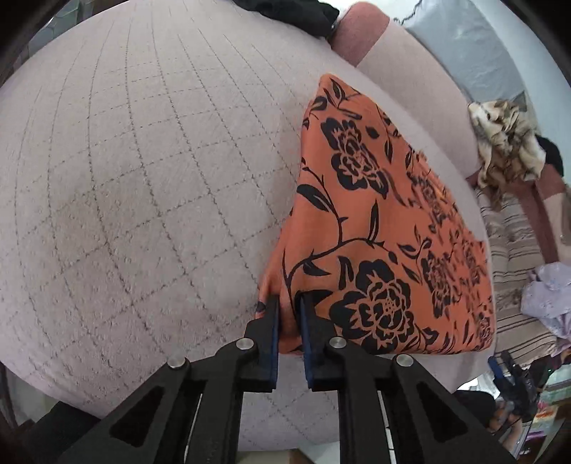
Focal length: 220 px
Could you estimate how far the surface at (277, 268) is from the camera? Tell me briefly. The range from the camera to the surface at (277, 268) is 0.104 m.
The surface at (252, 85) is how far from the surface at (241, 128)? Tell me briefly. The real-world distance between the surface at (241, 128) and the surface at (252, 85) is approximately 0.069 m.
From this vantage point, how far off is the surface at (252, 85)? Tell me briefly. The surface at (252, 85) appears at a camera distance of 0.163 m.
